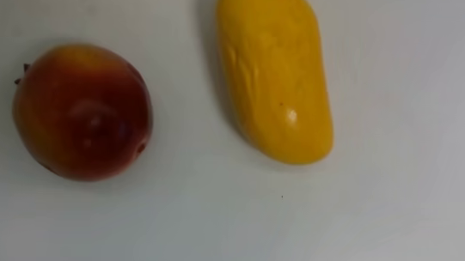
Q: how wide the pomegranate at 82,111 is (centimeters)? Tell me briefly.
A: The pomegranate at 82,111: about 7.8cm.
